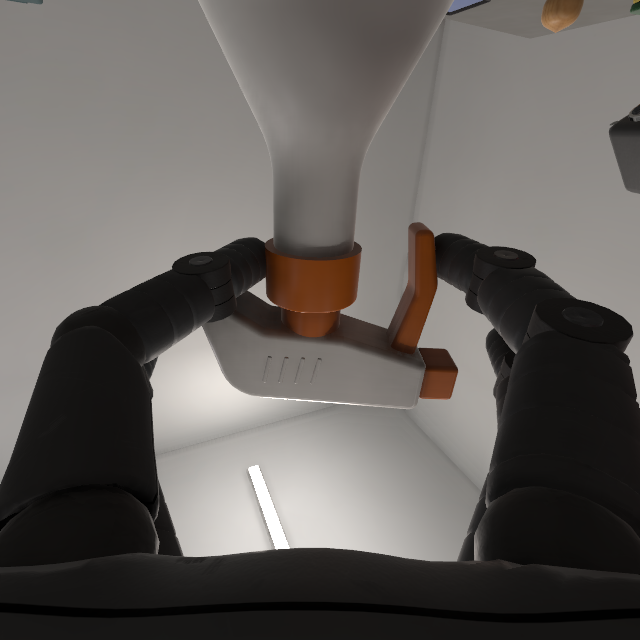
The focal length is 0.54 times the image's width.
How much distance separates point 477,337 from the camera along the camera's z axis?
1.942 meters

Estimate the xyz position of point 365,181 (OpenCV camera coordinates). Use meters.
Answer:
(0.256, -0.780, 2.016)

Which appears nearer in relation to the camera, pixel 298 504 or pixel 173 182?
pixel 173 182

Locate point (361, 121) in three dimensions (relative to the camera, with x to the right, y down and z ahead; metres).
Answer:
(0.011, -0.052, 0.093)

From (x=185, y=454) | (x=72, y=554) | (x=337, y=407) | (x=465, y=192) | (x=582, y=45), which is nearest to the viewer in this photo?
(x=72, y=554)

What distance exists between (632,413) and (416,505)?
223.7cm

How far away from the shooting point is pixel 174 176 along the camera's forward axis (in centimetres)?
160.8

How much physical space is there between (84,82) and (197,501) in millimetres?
1986

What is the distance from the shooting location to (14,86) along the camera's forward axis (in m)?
1.277

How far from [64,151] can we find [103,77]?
321 mm

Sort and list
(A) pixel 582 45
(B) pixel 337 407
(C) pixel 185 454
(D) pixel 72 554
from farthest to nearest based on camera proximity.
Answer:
(B) pixel 337 407
(C) pixel 185 454
(A) pixel 582 45
(D) pixel 72 554

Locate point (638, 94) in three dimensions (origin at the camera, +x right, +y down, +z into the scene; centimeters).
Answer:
(104.8, -74.2, 117.8)

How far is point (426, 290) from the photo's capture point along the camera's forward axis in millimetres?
123

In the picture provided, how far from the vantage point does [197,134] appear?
157.6cm

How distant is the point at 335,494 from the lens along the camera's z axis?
6.642 ft

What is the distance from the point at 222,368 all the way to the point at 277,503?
208.3 centimetres

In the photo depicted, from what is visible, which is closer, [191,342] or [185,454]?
[191,342]

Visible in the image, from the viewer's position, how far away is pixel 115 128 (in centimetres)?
144.7

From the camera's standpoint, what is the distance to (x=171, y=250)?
1.737 meters

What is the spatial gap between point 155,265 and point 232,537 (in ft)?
4.576

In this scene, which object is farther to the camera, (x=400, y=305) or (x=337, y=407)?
(x=337, y=407)

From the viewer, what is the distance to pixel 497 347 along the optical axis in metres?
0.134

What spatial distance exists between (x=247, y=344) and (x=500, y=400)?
86 millimetres
